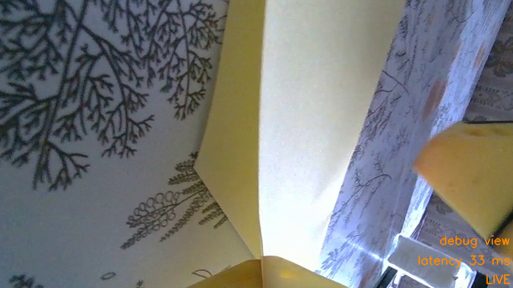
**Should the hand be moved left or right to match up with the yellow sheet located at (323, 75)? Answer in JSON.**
{"value": "right"}

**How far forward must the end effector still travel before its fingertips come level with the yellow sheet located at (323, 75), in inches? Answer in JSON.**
{"value_in": 1.6}

